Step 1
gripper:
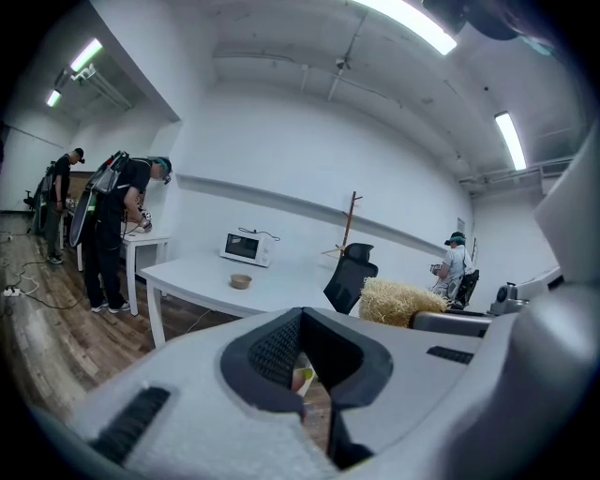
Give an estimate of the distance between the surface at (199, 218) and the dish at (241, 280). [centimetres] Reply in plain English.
roughly 132 cm
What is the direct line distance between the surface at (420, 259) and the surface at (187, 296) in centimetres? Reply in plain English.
The distance is about 280 cm.
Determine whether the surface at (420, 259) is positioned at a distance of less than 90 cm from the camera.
no
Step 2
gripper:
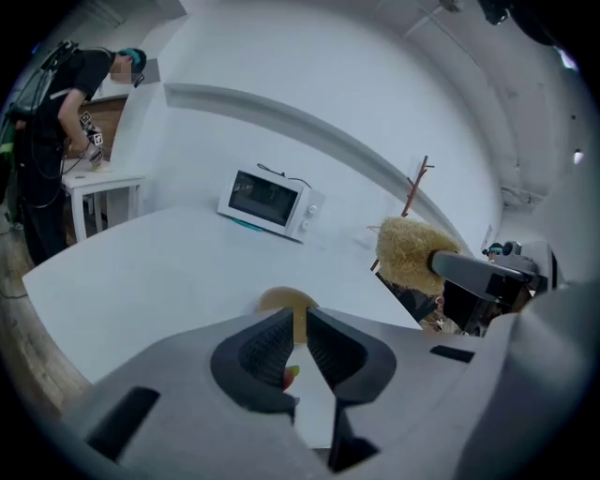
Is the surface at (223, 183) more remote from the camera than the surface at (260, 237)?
yes
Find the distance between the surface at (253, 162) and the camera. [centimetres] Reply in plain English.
92 cm from the camera.
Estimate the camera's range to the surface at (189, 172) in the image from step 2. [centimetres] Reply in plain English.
Close to 87 cm.
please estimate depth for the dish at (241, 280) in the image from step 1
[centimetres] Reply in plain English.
Close to 67 cm.
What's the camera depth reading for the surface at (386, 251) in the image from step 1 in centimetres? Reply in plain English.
Estimated at 178 cm.
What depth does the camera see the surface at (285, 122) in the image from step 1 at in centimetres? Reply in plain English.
Somewhere near 144 cm.
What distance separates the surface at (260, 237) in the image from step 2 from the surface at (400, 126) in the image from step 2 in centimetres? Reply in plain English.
roughly 130 cm
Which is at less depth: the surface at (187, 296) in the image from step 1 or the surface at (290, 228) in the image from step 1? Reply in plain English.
The nearer one is the surface at (187, 296) in the image from step 1.
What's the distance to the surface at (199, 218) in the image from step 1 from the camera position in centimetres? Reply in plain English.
About 149 cm.
